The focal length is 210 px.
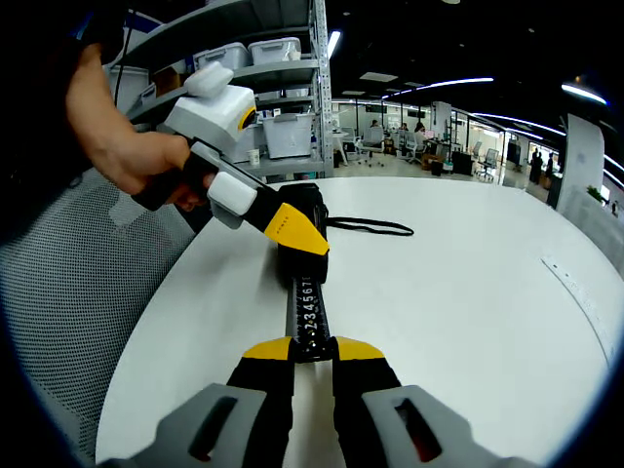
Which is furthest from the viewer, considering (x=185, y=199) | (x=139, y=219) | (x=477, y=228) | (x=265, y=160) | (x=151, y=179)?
(x=265, y=160)

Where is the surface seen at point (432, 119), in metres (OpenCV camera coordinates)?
(3.364, -3.508, 4.461)

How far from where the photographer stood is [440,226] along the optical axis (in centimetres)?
28.8

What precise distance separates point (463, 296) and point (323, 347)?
15.4 centimetres

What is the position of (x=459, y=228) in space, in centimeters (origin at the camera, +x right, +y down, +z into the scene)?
(23.7, -2.1, 27.9)

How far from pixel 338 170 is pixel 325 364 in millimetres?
3968

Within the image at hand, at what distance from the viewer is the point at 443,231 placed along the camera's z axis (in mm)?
273

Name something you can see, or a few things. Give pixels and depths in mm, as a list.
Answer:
- case (304,267): 174 mm

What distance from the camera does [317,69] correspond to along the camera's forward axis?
740mm

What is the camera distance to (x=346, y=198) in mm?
406

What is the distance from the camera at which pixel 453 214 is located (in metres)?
0.32

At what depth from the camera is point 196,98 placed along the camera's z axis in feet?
0.44

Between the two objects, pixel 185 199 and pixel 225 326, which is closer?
pixel 225 326

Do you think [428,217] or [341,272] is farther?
[428,217]

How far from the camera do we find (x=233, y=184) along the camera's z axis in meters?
0.14

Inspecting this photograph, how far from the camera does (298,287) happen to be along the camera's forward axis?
0.16 m

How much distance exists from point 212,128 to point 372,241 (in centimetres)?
22.7

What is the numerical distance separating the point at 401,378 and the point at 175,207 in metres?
0.39
